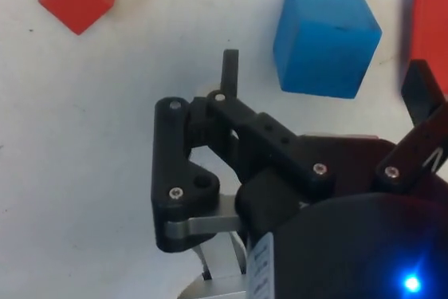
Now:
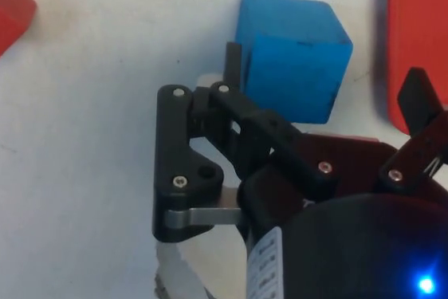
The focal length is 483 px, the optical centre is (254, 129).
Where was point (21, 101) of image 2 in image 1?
[95, 67]
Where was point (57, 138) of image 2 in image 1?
[121, 100]
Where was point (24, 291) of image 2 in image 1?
[78, 234]
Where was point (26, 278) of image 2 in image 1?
[82, 222]
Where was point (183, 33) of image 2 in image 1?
[235, 15]
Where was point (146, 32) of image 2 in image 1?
[204, 13]
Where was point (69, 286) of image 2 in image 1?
[118, 232]
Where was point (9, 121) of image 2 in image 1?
[83, 83]
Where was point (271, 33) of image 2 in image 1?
[313, 20]
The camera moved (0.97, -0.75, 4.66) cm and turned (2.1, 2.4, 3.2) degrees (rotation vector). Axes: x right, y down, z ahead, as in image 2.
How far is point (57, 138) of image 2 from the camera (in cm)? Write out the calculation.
In image 1: (121, 100)
Lens distortion: small
Without the rotation = (121, 100) rotated by (-2.1, -2.4, -3.2) degrees = (98, 126)
Shift in x = 98 - 57 = 41 px
Pixels from centre = 98 - 254 = -156 px
Depth = (focal length * move right - pixels from centre * move ahead) / shift = (483 * 0.97 - (-156) * 4.66) / 41 = (468.51 - (-726.96)) / 41 = 1195.47 / 41 = 29.2 cm
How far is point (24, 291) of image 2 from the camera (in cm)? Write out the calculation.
In image 1: (78, 234)
Lens distortion: small
Without the rotation = (78, 234) rotated by (-2.1, -2.4, -3.2) degrees = (60, 265)
Shift in x = 60 - 24 = 36 px
Pixels from centre = 60 - 254 = -194 px
Depth = (focal length * move right - pixels from centre * move ahead) / shift = (483 * 0.97 - (-194) * 4.66) / 36 = (468.51 - (-904.04)) / 36 = 1372.55 / 36 = 38.1 cm
